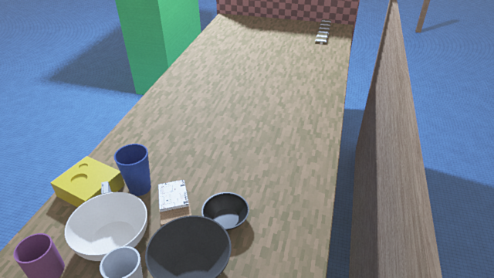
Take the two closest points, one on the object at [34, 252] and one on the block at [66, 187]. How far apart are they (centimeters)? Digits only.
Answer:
11.9
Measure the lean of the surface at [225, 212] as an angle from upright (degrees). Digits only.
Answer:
88
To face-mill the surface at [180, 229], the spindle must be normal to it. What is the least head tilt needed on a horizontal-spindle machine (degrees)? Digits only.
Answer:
31
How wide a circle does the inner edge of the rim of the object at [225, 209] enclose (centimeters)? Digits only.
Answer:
10.2
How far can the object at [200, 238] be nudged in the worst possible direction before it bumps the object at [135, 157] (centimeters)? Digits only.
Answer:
16.1
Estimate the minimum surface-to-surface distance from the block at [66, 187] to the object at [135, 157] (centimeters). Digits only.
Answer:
1.2
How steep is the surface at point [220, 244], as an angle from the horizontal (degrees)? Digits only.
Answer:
55
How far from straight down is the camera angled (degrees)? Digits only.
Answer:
52
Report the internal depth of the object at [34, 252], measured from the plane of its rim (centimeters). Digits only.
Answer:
7.3
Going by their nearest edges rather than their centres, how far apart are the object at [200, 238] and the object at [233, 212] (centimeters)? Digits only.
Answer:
1.7
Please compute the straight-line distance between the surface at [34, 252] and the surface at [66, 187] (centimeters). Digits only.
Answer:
17.1
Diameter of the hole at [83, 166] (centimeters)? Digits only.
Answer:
2.3
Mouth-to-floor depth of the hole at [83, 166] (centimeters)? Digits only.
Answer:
0.4
